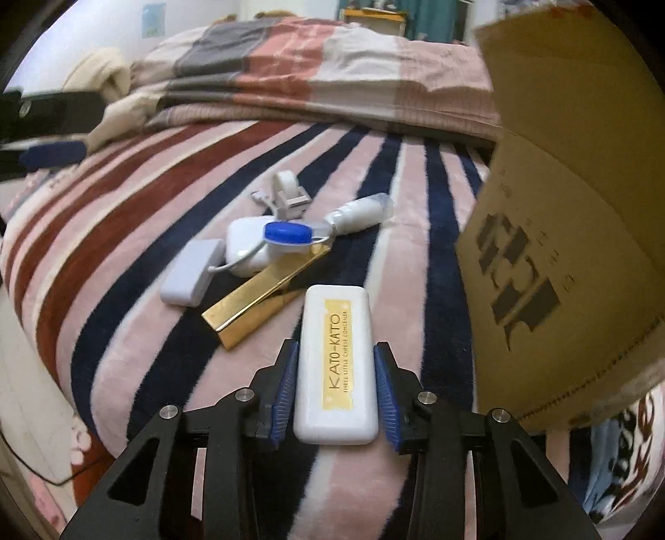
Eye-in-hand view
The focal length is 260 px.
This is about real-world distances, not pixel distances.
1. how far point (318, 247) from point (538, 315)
They're about 13.0 cm apart.
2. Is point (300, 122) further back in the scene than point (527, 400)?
yes
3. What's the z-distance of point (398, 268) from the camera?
17.7 cm or so.
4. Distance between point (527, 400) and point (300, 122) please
I'd say 52.0 cm.
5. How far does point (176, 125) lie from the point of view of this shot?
Around 39.6 cm.
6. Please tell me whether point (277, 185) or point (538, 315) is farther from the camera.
I think point (277, 185).
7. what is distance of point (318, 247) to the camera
Depth: 16.3 cm.
